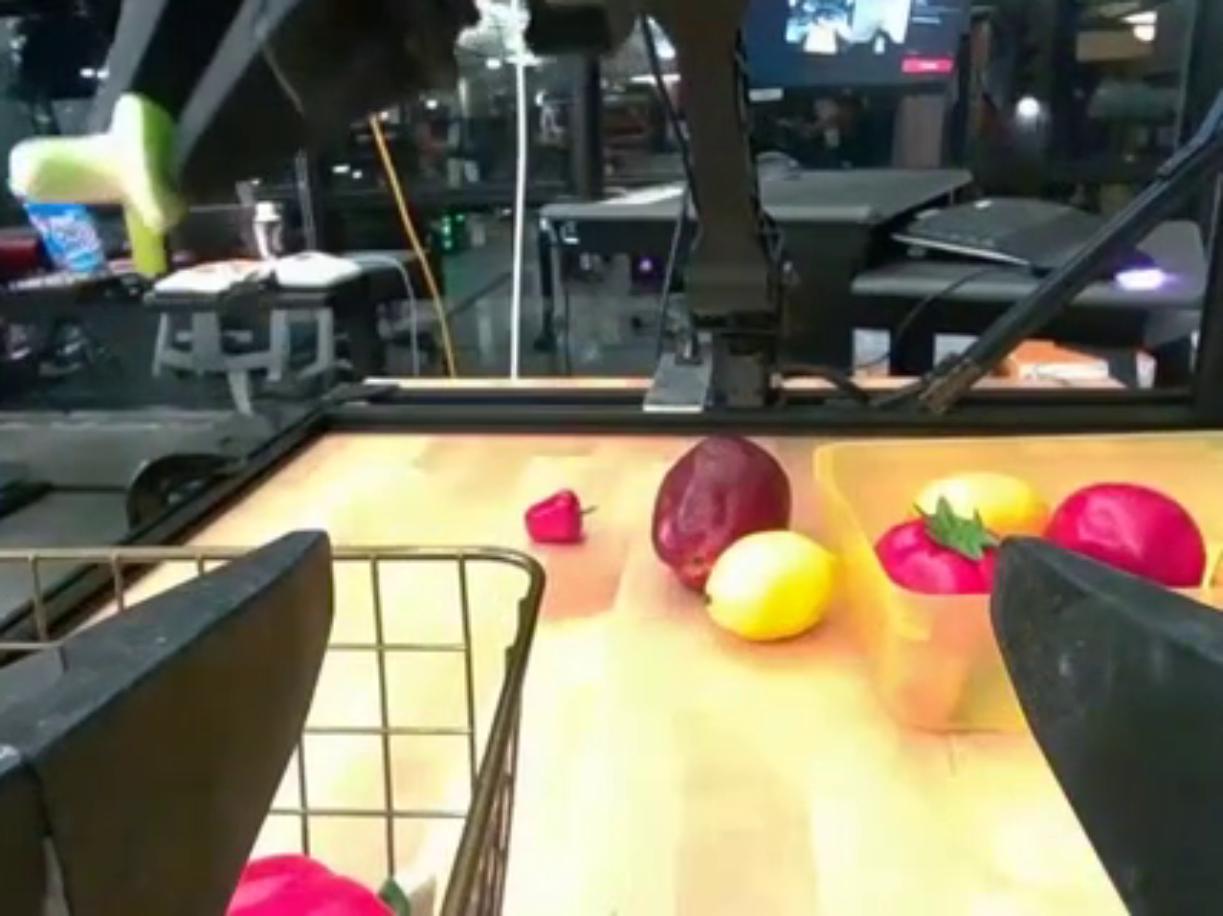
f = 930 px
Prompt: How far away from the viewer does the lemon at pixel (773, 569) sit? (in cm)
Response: Roughly 45.0 cm from the viewpoint.

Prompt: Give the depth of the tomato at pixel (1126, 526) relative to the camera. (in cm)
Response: The depth is 41.7 cm.

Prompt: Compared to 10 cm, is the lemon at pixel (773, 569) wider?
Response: No

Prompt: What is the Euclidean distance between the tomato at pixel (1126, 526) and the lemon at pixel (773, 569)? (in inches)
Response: Around 6.3 in.

